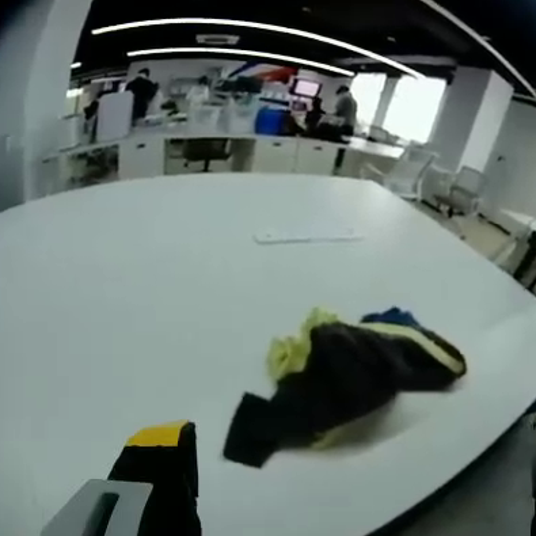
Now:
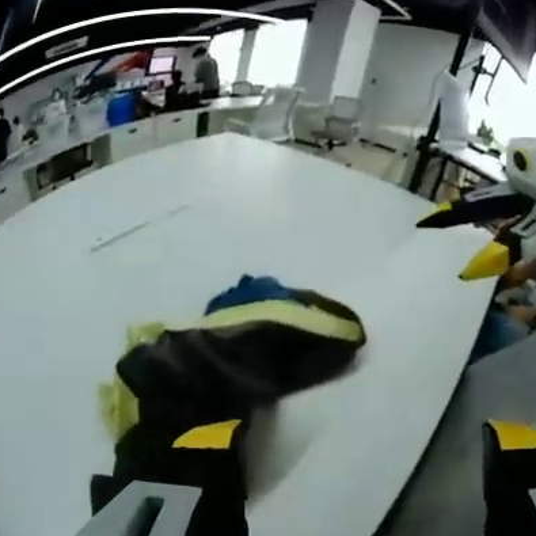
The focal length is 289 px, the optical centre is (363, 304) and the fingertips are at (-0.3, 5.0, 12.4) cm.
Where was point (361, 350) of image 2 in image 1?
[459, 379]
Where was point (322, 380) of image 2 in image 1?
[430, 389]
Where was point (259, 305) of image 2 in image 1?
[404, 328]
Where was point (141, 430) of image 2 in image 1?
[305, 377]
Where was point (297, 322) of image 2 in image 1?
[426, 347]
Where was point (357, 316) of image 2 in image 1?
[462, 357]
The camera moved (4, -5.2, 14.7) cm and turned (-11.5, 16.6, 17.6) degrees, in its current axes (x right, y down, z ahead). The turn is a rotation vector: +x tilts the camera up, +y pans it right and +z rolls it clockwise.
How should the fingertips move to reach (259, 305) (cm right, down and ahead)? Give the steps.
Same point in image 1: (404, 328)
Lens distortion: too large to triangulate
Estimated depth: about 27.8 cm
Right of the camera: about -10.4 cm
Down from the camera: about 0.2 cm
From the fingertips = (right, down, depth) - fingertips = (-10.4, 0.2, 27.8) - (-0.3, 5.0, 12.4) = (-10.1, -4.8, 15.4) cm
Between the fingers? no
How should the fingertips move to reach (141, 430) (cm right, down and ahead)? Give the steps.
Same point in image 1: (305, 377)
Lens distortion: too large to triangulate
Estimated depth: about 16.1 cm
Right of the camera: about -17.5 cm
Down from the camera: about 10.0 cm
From the fingertips = (right, down, depth) - fingertips = (-17.5, 10.0, 16.1) - (-0.3, 5.0, 12.4) = (-17.2, 5.0, 3.7) cm
Between the fingers? no
